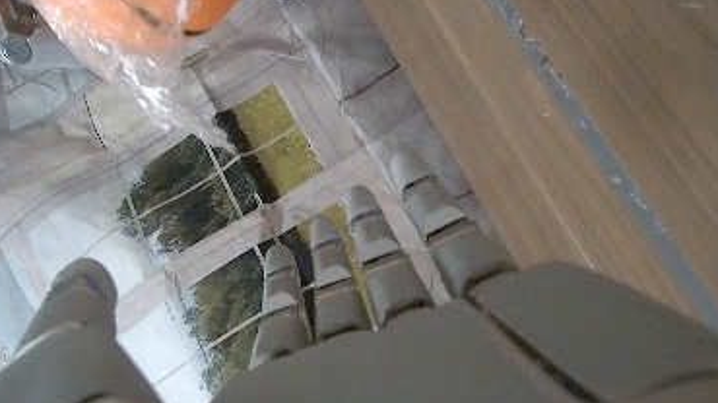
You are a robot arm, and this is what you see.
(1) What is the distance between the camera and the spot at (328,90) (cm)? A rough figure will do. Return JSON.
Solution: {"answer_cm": 60}
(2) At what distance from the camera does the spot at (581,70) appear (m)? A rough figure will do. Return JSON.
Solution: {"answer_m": 0.28}
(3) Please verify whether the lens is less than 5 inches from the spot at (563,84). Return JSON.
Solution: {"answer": false}
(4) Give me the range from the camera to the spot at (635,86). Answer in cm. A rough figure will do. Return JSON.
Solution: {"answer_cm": 25}
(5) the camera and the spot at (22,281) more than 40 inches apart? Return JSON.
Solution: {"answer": false}
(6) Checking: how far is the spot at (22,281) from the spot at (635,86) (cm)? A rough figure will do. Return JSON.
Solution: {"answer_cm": 70}
